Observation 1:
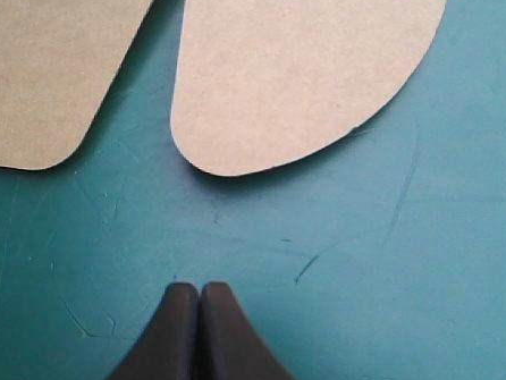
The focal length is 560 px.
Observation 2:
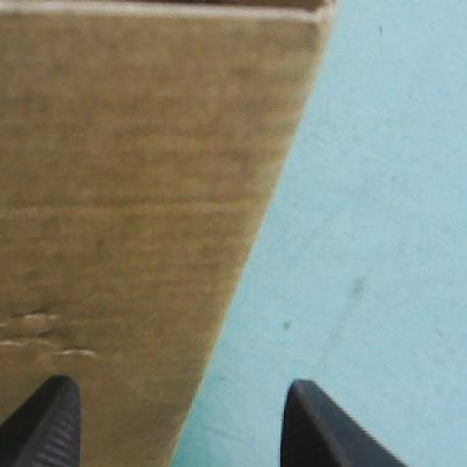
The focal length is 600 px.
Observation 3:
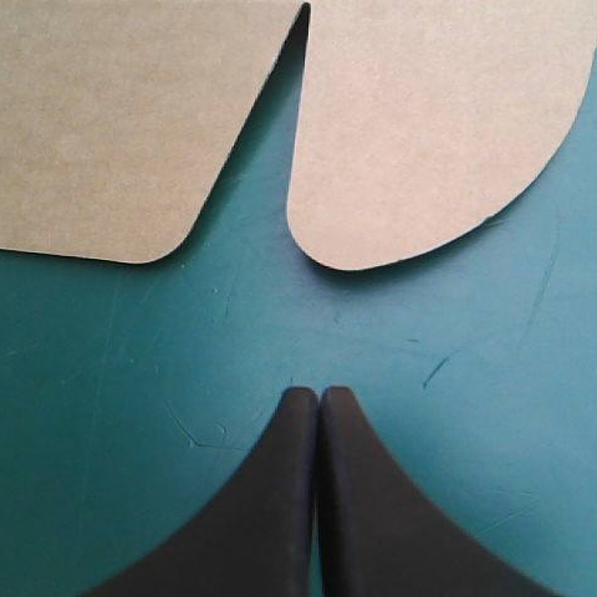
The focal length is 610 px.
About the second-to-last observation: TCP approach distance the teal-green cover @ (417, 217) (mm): 174
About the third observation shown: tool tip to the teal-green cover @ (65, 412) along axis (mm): 71
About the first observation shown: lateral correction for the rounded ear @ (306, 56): right
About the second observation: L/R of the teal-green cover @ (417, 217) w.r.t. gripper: right
